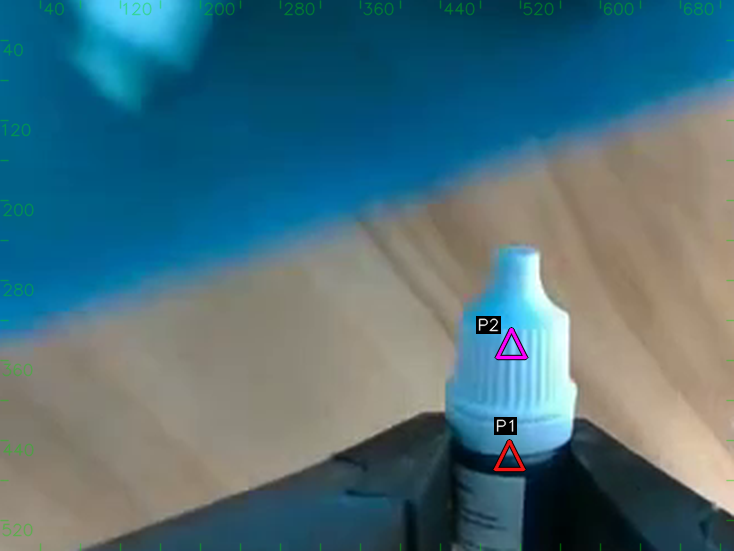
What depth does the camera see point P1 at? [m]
Point P1 is at a depth of 0.091 meters.
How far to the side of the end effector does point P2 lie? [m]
I need to move sideways to line up with point P2, and the move is 0.002 meters to the left.
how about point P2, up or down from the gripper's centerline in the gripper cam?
In the gripper's camera frame, the direction toward point P2 is up.
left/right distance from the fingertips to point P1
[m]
I need to move sideways to line up with point P1, and the move is 0.002 meters to the left.
